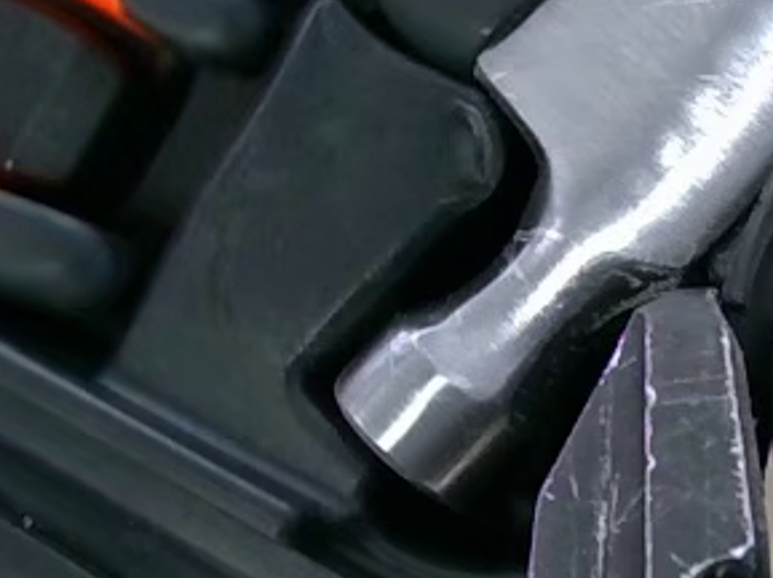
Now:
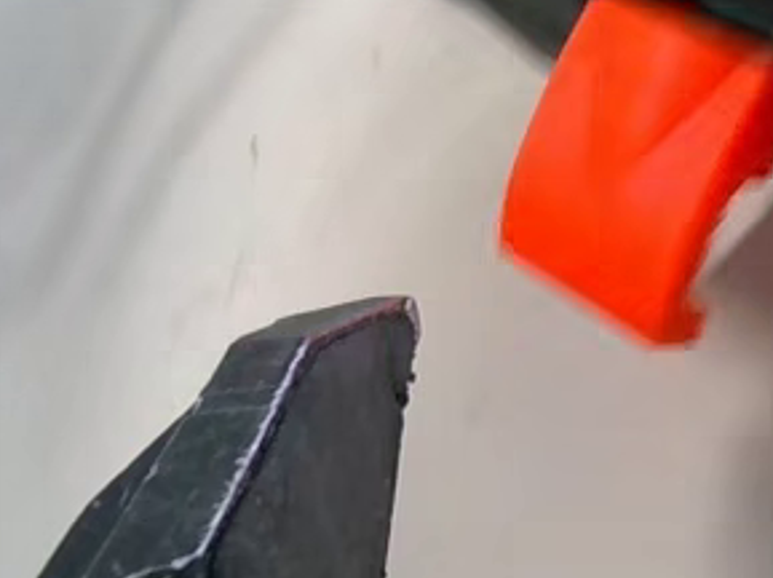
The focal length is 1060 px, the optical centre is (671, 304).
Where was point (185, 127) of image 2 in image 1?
out of view
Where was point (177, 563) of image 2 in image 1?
on the gripper
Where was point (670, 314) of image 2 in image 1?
out of view
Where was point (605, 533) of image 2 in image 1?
out of view
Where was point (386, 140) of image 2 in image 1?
out of view
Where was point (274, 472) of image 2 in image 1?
on the gripper
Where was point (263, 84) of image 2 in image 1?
out of view
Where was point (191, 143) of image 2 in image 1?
out of view
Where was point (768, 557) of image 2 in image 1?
out of view
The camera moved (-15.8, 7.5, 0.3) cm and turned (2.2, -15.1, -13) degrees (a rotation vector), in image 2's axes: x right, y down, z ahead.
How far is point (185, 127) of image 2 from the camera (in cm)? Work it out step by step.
In image 1: out of view, so can't triangulate
Depth ≈ 22.1 cm
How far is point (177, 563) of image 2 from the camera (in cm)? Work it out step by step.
In image 1: it moves with the camera, so can't triangulate
Depth ≈ 5.9 cm
